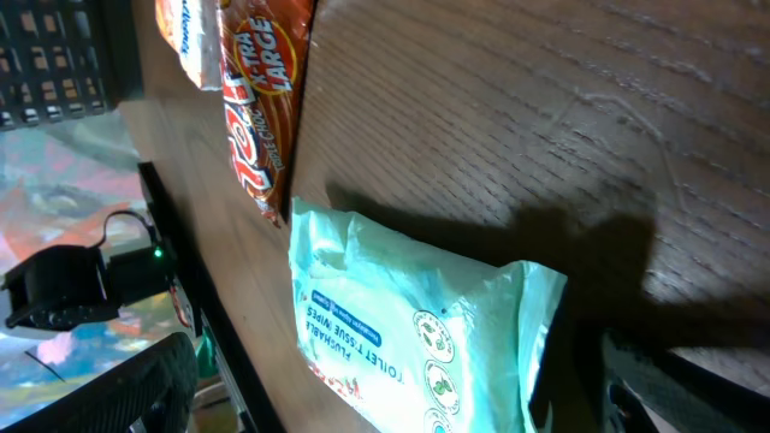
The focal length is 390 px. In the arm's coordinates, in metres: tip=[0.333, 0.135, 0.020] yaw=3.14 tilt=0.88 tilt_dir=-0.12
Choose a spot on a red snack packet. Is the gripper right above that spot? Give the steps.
Red snack packet: pixel (262, 24)
Going straight down, the gripper lands at: (419, 336)
Offset right in the picture ≈ -0.100 m
Offset up in the picture ≈ 0.084 m
Picture right, in the arm's axes = (cos(yaw), sin(yaw)) = (cos(3.14), sin(3.14)) = (-1.000, 0.002)
Picture up, in the arm's axes = (-sin(yaw), cos(yaw)) = (-0.002, -1.000)
Move = offset right × picture right + offset up × picture up = -0.100 × (-1.000, 0.002) + 0.084 × (-0.002, -1.000) = (0.100, -0.084) m
Target = tip + move = (0.333, 0.135) + (0.100, -0.084) = (0.433, 0.051) m
Length of the move = √(0.100² + (-0.084)²) = 0.131 m
Lined up (within 0.02 m)? 0.131 ≥ 0.02, so no
